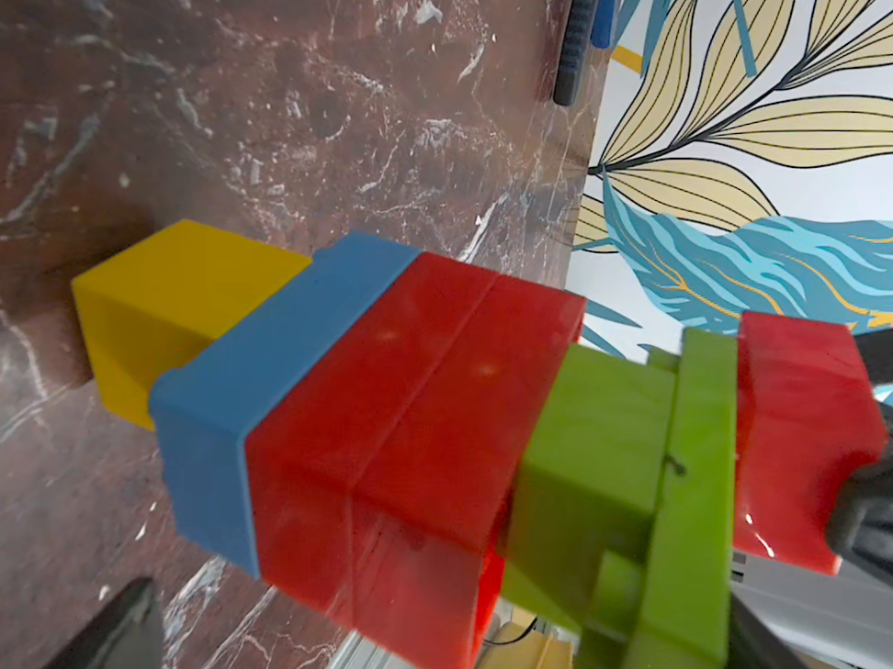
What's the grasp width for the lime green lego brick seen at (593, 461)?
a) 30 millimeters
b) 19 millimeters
b)

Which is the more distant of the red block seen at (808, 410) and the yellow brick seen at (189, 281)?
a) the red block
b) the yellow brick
b)

